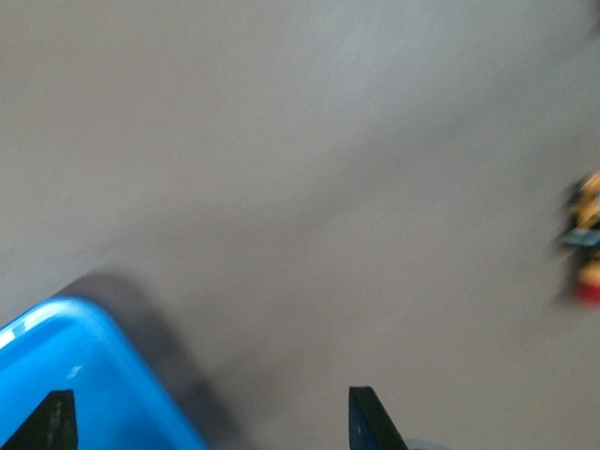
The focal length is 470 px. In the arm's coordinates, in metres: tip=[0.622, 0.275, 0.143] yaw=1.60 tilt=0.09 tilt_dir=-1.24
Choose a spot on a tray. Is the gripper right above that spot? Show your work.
Tray: at (1, 406)
Spot straight below the gripper: (243, 286)
Error right in the image ≈ -0.172 m
Error up in the image ≈ -0.087 m
Image right, in the arm's axes = (cos(yaw), sin(yaw)) = (cos(1.60), sin(1.60)) = (-0.029, 1.000)
Image up, in the arm's axes = (-sin(yaw), cos(yaw)) = (-1.000, -0.029)
Move = error right × image right + error up × image up = -0.172 × (-0.029, 1.000) + (-0.087) × (-1.000, -0.029) = (0.092, -0.169) m
New position = tip + move = (0.622, 0.275) + (0.092, -0.169) = (0.714, 0.106) m
Distance to move = √(0.092² + (-0.169)²) = 0.192 m
Lined up (within 0.02 m)? 0.192 ≥ 0.02, so no
